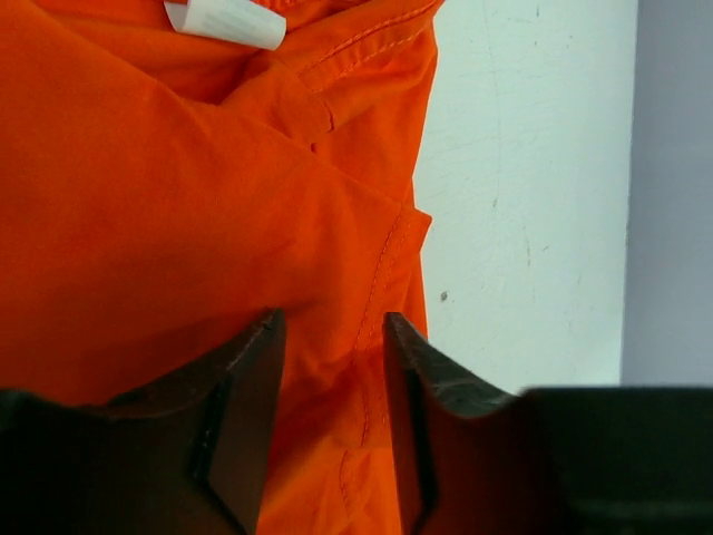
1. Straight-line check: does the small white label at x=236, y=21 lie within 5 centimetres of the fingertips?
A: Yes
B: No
B
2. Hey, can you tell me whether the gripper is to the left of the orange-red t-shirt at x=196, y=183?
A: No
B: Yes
A
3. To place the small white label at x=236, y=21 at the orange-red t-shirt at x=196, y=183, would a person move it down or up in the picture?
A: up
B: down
B
